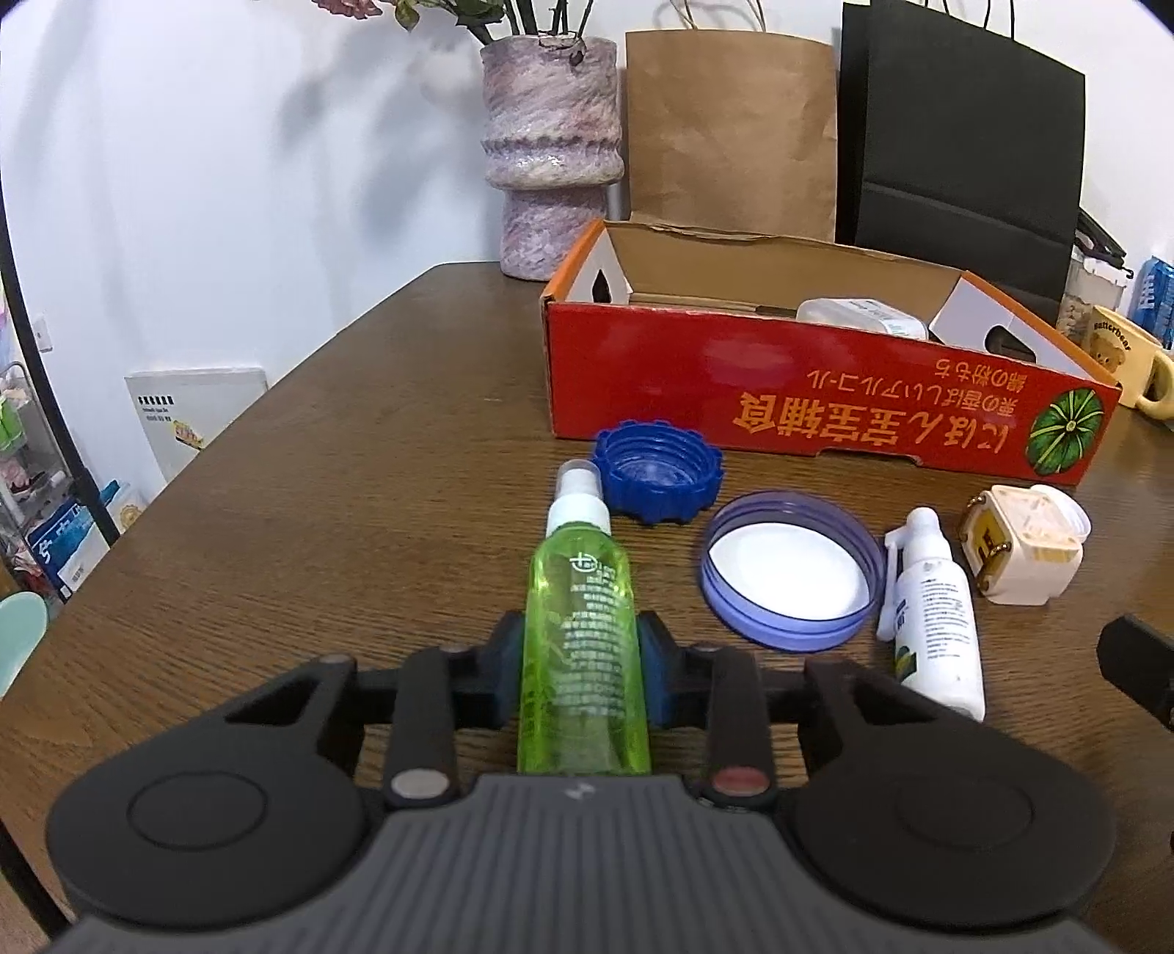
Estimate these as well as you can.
camera-nearest of the green spray bottle at pixel <585, 723> and the small white spray bottle at pixel <927, 610> - the green spray bottle
estimated depth of the blue cap at pixel <662, 472> - 22.1 cm
required jaw opening for the blue cap at pixel <662, 472> - 4.9 cm
the blue cap at pixel <662, 472> to the red cardboard box at pixel <662, 323> straight line - 6.3 cm
the purple-rimmed lid at pixel <792, 571> depth from viewpoint - 19.0 cm
the green spray bottle at pixel <585, 723> to the purple-rimmed lid at pixel <792, 571> straight line - 10.9 cm
